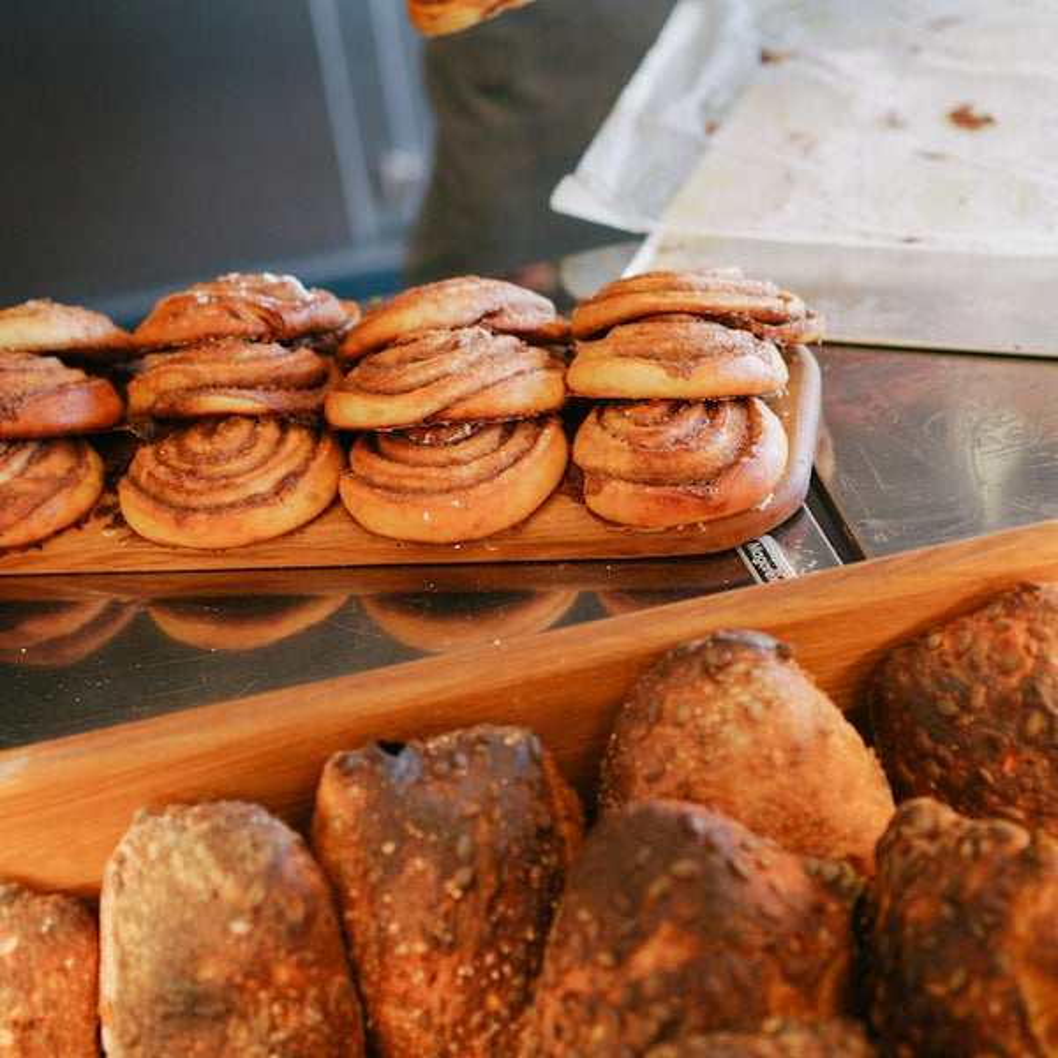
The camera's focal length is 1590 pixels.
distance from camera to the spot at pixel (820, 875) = 469 mm
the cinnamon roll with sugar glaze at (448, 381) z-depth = 629 mm
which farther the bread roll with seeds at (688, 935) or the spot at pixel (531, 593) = the spot at pixel (531, 593)
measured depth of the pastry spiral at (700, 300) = 651 mm
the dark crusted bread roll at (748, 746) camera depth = 496 mm
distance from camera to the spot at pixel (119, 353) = 721 mm
